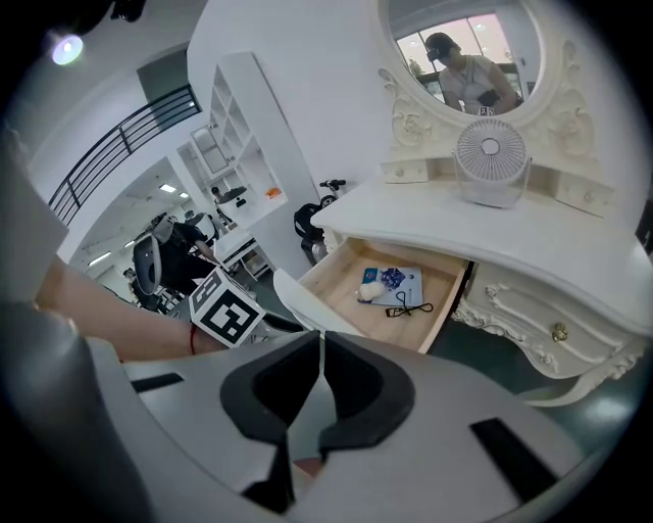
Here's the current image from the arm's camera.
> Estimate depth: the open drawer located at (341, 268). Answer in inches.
Around 18.3 inches.
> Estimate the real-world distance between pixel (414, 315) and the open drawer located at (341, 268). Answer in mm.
About 244 millimetres, straight-line.
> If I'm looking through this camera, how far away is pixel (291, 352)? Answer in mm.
Pixel (291, 352) sits about 72 millimetres away.
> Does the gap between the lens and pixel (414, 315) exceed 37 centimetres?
No
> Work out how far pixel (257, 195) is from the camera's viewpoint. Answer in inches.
The camera is 61.9 inches from pixel (257, 195).
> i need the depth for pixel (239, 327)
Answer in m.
The camera is 0.163 metres from pixel (239, 327).
